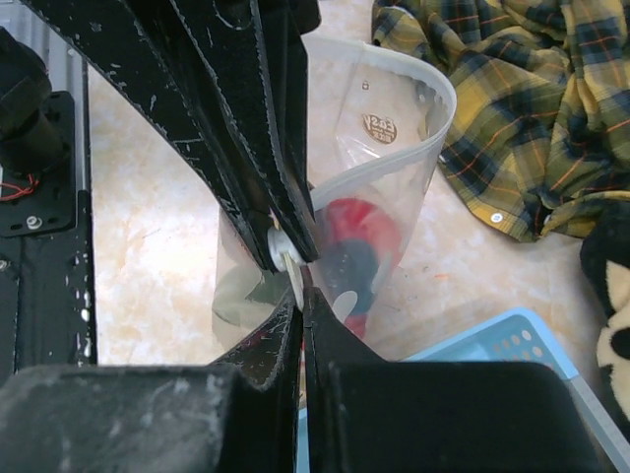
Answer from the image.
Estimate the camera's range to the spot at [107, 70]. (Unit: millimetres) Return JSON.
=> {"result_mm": 85}
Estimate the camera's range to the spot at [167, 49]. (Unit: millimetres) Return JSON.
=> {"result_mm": 87}
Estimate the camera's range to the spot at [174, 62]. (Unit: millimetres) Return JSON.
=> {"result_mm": 89}
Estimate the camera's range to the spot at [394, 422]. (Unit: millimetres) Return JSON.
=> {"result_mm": 31}
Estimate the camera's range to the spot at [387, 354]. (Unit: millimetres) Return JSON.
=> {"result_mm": 376}
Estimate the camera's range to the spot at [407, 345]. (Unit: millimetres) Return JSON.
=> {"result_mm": 381}
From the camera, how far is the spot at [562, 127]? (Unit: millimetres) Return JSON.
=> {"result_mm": 466}
